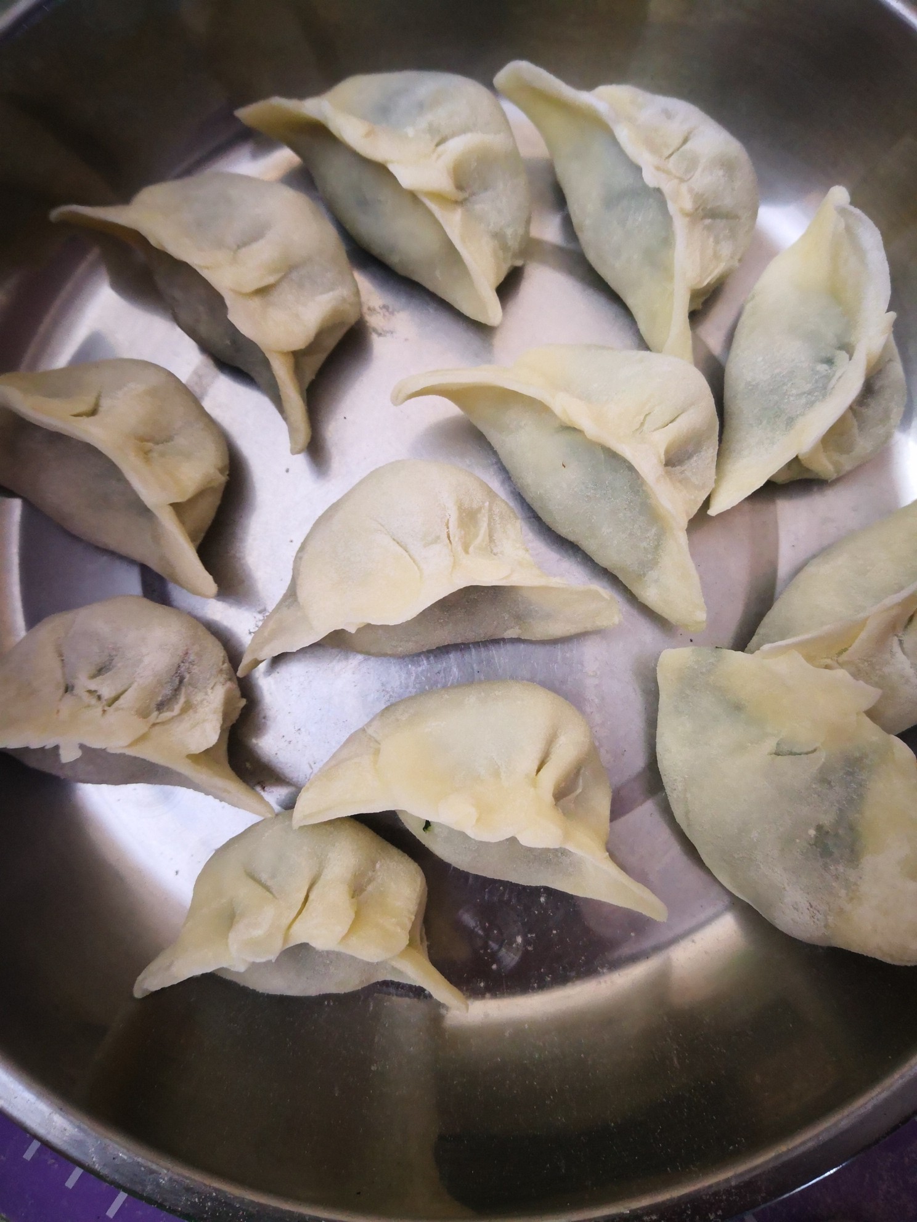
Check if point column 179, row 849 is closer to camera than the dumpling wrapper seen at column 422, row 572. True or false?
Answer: False
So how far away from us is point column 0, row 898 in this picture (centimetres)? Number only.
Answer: 22.2
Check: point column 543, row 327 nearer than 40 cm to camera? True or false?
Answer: True
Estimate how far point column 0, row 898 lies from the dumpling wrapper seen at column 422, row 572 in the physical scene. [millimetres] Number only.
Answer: 126
